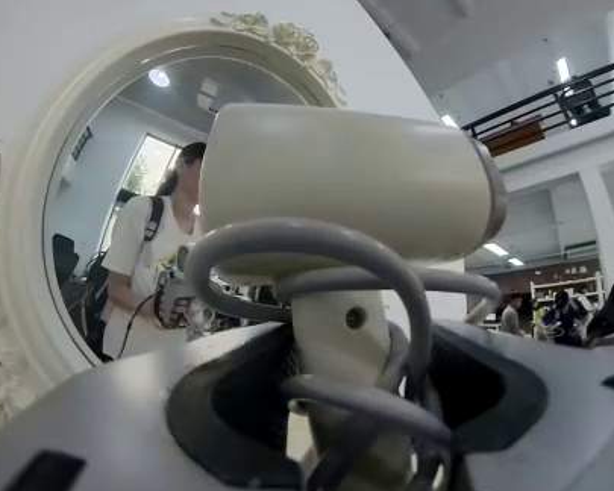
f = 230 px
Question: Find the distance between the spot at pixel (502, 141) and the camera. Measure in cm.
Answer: I'd say 215.9 cm.

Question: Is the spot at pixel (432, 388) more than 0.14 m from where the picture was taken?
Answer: Nope.

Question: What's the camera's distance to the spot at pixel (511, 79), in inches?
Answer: Estimated at 97.2 in.

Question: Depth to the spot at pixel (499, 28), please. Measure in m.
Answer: 1.846 m, roughly.

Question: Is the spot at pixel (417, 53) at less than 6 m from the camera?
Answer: Yep.

